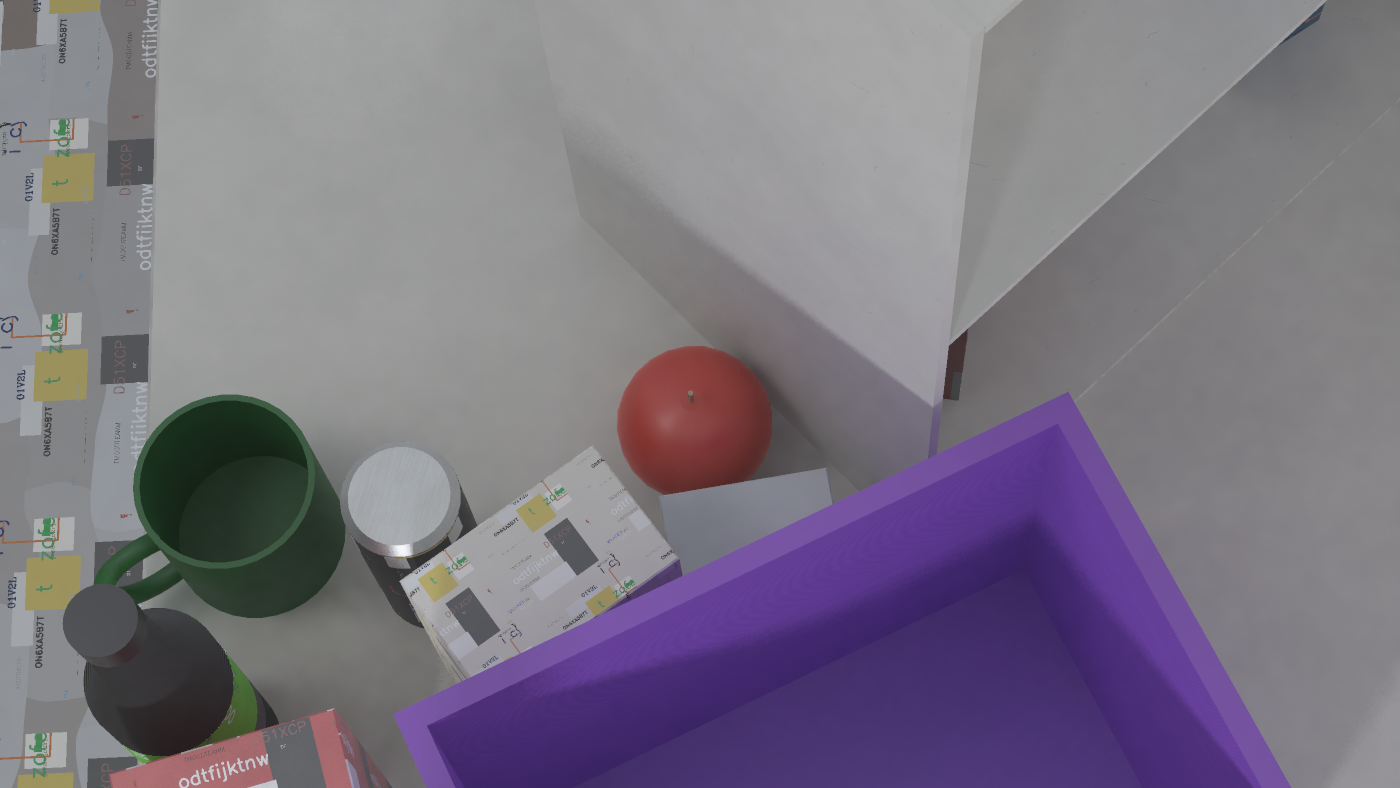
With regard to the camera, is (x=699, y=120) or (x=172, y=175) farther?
(x=172, y=175)

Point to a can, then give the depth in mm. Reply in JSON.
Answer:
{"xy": [403, 514], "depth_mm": 1236}

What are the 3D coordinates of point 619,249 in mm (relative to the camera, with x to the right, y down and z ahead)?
(-40, -72, 1409)

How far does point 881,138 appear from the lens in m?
0.974

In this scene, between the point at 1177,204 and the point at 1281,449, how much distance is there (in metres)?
0.134

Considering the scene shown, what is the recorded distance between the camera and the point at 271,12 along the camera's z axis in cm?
147.0

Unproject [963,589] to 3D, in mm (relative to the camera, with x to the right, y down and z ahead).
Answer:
(123, 92, 1331)

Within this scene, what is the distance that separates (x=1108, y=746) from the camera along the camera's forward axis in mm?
1322

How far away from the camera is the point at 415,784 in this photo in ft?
4.373

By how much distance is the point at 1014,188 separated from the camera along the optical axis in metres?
1.122

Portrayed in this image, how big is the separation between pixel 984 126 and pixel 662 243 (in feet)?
0.790

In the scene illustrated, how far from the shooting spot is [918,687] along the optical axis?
4.379ft

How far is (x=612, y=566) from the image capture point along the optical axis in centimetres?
120.4

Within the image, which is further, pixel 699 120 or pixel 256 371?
pixel 256 371

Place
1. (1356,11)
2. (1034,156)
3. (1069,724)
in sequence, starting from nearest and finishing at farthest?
(1034,156) → (1069,724) → (1356,11)

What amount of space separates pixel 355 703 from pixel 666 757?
0.150 meters

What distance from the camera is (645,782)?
1.326 meters

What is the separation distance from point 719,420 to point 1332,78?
14.52 inches
